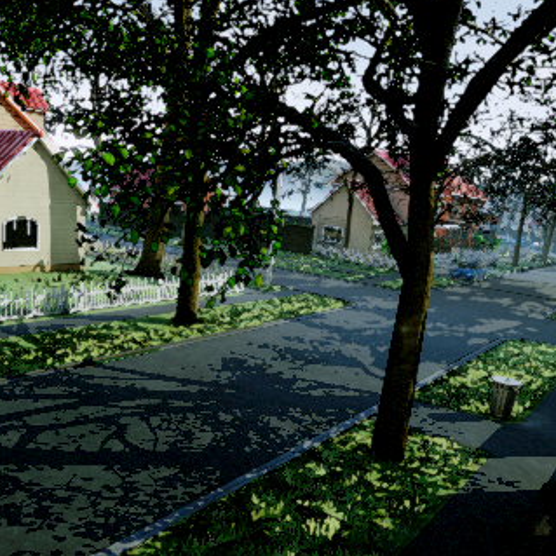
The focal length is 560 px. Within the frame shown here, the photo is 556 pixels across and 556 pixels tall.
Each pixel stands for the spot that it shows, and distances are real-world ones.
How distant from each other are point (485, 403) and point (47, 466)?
1142 centimetres

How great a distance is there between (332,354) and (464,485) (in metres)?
8.60

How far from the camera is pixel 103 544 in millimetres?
7454

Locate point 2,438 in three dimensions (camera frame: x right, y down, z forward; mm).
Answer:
(-5313, 3097, 9975)

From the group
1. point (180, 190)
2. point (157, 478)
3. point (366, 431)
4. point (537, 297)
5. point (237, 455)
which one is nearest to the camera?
point (180, 190)

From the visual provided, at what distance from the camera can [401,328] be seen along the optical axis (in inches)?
443

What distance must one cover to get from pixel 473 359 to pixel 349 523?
43.1 feet

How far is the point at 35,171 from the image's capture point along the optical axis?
25.6 meters

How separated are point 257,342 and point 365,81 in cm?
1132

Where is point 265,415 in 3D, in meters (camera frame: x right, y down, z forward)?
(-0.32, 3.26, 12.95)

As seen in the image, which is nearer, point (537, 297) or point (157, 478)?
point (157, 478)

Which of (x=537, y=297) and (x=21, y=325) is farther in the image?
(x=537, y=297)

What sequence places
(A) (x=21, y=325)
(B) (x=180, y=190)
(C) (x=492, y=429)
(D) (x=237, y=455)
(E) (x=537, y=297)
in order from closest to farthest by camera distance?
(B) (x=180, y=190) < (D) (x=237, y=455) < (C) (x=492, y=429) < (A) (x=21, y=325) < (E) (x=537, y=297)

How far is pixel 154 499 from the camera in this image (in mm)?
8773

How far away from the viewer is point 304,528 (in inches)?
326

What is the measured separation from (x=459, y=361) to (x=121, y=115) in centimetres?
1410

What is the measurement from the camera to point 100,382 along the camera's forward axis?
535 inches

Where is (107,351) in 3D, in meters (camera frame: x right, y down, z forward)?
(-5.14, 2.21, 16.09)

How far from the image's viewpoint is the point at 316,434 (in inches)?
486

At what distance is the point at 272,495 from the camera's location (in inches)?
371

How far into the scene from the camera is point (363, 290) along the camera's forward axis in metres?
34.1

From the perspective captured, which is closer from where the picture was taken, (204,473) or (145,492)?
(145,492)

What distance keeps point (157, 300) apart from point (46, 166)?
913 cm
